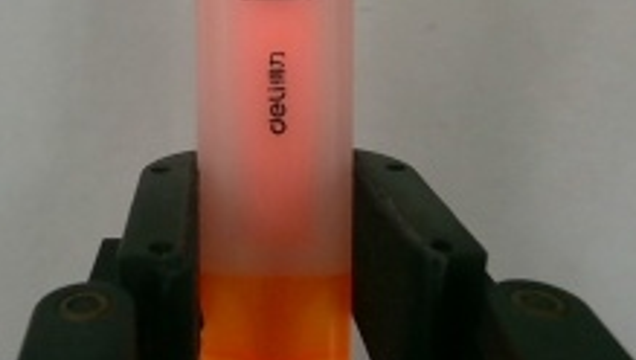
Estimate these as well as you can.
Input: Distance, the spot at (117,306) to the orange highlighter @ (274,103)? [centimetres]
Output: Around 3 cm
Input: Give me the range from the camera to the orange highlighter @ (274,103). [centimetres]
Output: Around 8 cm
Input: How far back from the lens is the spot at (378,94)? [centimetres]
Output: Around 15 cm
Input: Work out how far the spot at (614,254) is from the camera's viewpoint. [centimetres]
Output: Around 16 cm
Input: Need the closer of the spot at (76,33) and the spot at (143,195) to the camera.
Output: The spot at (143,195)
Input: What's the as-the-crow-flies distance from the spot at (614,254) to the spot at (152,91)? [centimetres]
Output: Around 12 cm
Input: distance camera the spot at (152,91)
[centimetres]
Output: Around 13 cm
